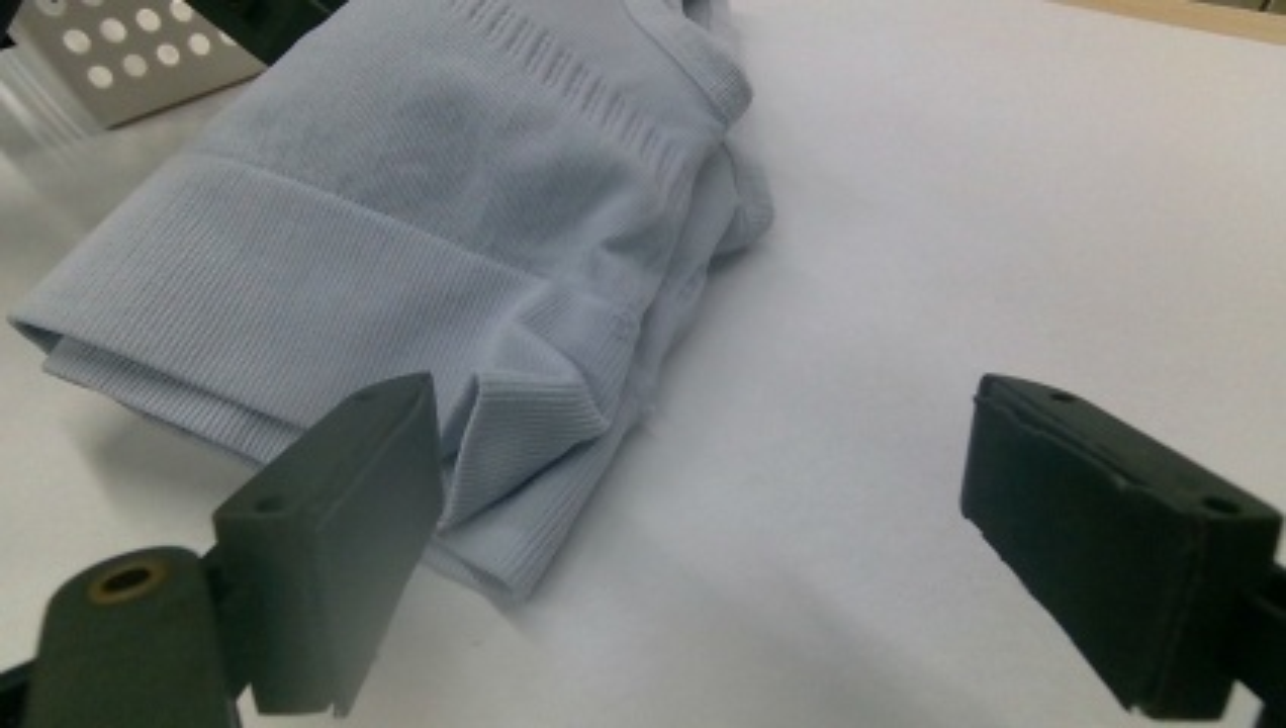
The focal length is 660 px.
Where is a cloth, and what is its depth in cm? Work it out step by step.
Position in the image: (453, 207)
Edges: (244, 95), (659, 363)
Size in pixels = √((659 - 244)² + (363 - 95)²) = 494 px
Physical size ≈ 12.4 cm
Depth = focal length · physical size / size in pixels = 660 · 12.4 / 494 = 16.6 cm
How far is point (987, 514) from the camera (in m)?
0.092
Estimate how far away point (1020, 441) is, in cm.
8.5
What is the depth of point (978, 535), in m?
0.144
